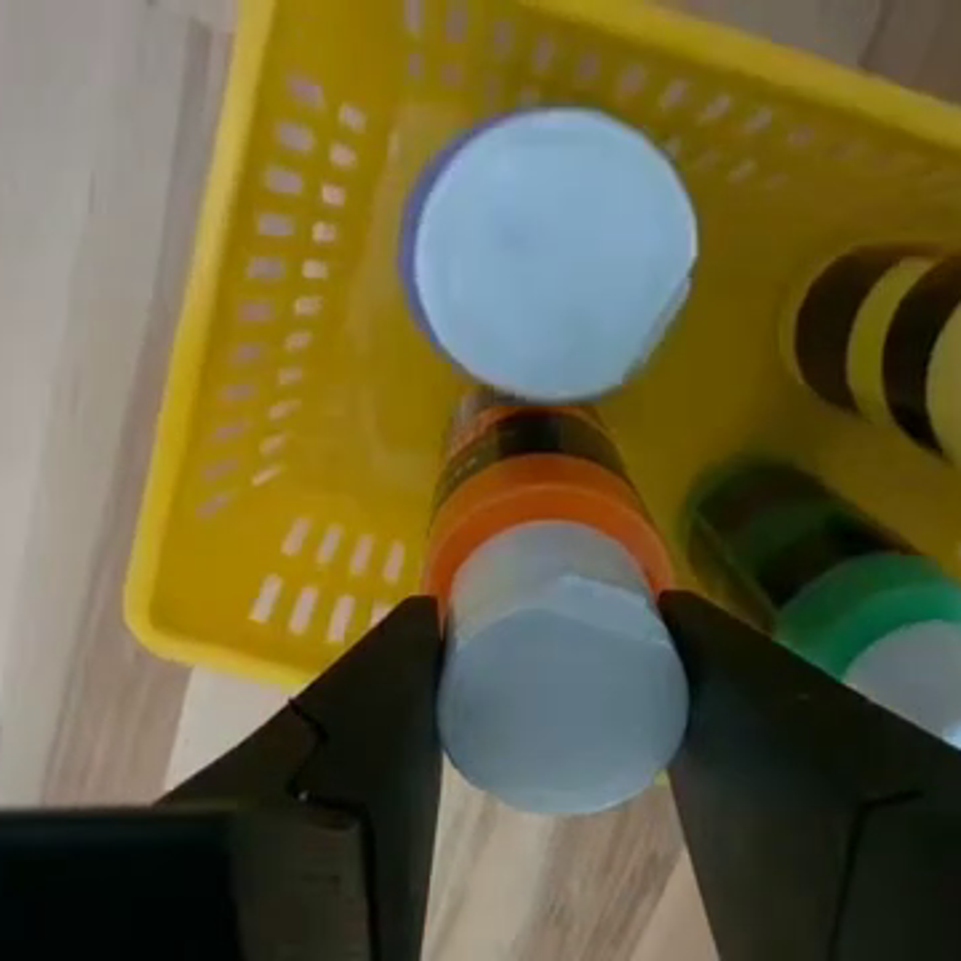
Does a 0.01m opening suffice to grasp the white cap at [564, 679] across its width? Reply YES or NO. Answer: NO.
